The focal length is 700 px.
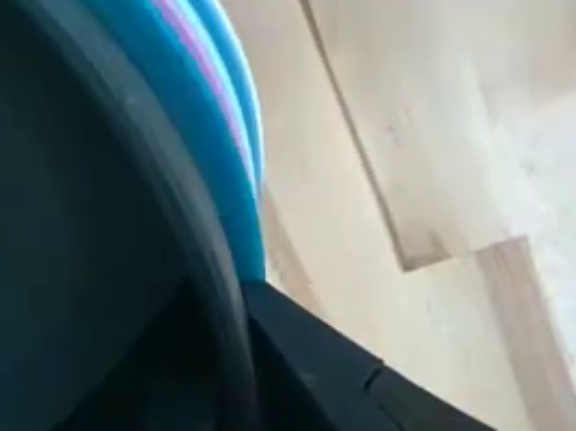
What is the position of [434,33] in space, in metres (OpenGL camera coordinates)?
(0.046, 0.059, -0.234)

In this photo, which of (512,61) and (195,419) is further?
(512,61)

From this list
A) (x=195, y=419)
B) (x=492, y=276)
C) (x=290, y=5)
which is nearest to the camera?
(x=195, y=419)

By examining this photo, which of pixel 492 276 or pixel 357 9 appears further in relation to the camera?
pixel 492 276

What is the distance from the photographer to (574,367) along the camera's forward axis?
0.284 metres

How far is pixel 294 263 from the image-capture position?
26.6 centimetres

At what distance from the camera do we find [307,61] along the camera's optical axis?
23.7 cm

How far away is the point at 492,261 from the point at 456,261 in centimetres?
1.3

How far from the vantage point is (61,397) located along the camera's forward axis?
12.1cm

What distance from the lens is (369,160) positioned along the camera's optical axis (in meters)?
0.251

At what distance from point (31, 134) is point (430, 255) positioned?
18.4cm

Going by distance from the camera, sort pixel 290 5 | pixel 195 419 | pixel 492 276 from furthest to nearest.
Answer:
pixel 492 276, pixel 290 5, pixel 195 419

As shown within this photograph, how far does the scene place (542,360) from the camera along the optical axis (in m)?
0.282

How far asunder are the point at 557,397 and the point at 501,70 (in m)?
0.130

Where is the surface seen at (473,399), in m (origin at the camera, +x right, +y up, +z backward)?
(0.070, -0.071, -0.290)

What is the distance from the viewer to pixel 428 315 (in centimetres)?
27.5

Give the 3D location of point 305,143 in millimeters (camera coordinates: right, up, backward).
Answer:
(5, 25, -248)

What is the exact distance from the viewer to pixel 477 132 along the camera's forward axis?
0.812ft

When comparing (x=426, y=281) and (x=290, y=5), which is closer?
(x=290, y=5)

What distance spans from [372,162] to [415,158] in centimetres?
1.4

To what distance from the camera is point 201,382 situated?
72 mm

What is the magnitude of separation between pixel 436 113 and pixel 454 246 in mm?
50
